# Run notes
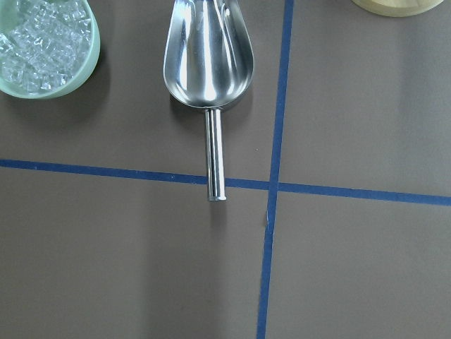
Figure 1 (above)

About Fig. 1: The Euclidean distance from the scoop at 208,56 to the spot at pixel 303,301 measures 29.4 centimeters.
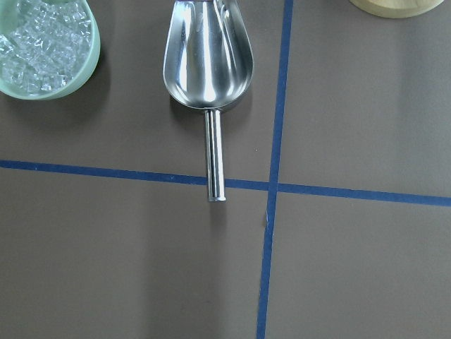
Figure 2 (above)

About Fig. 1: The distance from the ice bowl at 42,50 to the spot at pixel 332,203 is 36.4 centimeters.
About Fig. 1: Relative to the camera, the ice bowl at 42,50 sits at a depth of 35.9 centimeters.
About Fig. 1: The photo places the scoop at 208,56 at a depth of 36.0 centimeters.
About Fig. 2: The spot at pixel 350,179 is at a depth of 36.9 centimeters.
